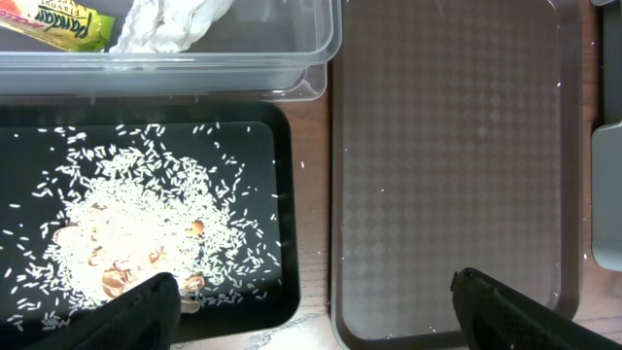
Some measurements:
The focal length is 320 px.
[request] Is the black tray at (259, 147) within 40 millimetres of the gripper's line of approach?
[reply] No
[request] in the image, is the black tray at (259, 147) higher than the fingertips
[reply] Yes.
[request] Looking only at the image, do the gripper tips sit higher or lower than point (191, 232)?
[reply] The gripper tips are lower in the image.
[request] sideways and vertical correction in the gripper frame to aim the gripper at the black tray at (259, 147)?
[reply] It's 49 millimetres left and 34 millimetres down in the gripper's frame.
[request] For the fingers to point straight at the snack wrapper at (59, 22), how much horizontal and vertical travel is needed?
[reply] You'd go 198 millimetres left and 72 millimetres up.
